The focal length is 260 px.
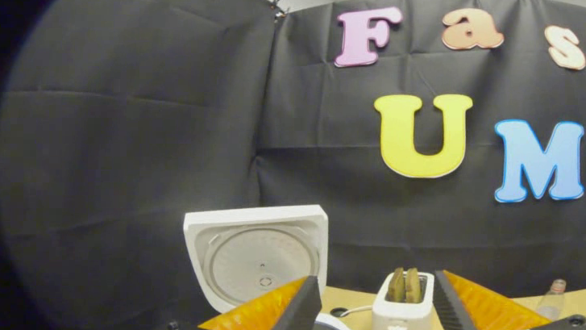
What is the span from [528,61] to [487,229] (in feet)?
2.468

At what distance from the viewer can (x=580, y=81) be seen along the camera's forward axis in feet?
1.434

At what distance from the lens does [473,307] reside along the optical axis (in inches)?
3.07

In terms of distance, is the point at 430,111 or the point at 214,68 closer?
the point at 430,111

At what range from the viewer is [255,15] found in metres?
1.099

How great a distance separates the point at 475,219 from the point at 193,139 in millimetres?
1072

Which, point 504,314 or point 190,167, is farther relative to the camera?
point 190,167

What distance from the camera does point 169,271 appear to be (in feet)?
2.645

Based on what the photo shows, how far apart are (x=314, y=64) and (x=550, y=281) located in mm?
1431

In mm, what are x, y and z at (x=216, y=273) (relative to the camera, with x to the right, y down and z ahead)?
(-155, 217, 423)

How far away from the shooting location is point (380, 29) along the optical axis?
0.914m

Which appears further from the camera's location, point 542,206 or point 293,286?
point 542,206

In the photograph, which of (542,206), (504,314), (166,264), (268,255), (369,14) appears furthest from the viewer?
(369,14)

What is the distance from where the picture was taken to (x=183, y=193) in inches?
35.22

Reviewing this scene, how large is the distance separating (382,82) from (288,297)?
3.126 feet

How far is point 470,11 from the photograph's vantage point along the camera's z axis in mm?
695

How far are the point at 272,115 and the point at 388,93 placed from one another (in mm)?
520

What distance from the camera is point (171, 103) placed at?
33.54 inches

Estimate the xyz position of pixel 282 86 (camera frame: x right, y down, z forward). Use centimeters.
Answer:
(-6.4, -39.8, 112.7)

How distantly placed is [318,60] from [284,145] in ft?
1.462

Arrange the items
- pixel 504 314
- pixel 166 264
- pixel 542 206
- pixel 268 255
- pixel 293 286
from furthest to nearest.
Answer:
pixel 166 264 > pixel 542 206 > pixel 268 255 > pixel 293 286 > pixel 504 314

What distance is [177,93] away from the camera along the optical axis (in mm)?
869

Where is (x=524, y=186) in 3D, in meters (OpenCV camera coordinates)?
(0.763, 0.087, 0.601)
